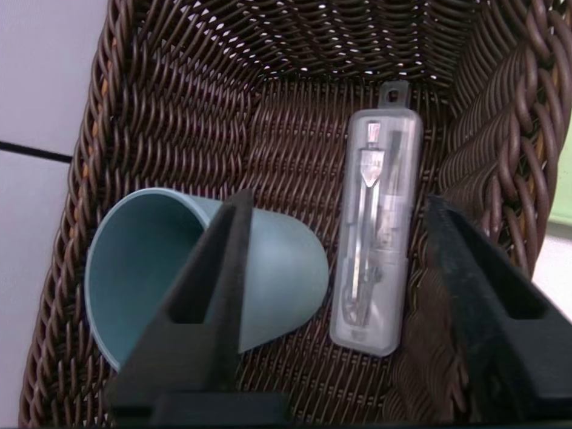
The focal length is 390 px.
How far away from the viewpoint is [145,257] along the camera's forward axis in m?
0.172

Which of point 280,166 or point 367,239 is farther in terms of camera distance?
point 280,166

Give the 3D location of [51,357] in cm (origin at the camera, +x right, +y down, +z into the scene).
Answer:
(-11.2, 6.8, 19.2)

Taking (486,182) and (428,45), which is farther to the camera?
(428,45)

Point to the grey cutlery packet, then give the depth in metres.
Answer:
[377,237], 0.212 metres

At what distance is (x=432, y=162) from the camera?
21.1cm

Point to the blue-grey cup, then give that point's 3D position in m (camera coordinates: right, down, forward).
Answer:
(282, 274), at (-0.001, 0.026, 0.174)

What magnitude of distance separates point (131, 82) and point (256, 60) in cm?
8.1

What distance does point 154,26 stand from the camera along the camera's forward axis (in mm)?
197

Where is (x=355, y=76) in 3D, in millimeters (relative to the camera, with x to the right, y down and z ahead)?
(42, -82, 229)

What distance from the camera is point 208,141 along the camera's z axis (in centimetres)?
24.4

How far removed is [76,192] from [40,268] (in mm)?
40

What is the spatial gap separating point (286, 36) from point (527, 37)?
0.132 m

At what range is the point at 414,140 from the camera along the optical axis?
208 mm

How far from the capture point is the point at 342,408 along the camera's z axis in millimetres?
225

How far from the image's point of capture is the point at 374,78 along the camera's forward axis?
22.5cm

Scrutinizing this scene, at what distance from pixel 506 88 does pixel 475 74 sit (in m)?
0.045

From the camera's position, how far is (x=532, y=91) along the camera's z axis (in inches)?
4.43

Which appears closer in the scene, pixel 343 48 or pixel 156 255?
pixel 156 255
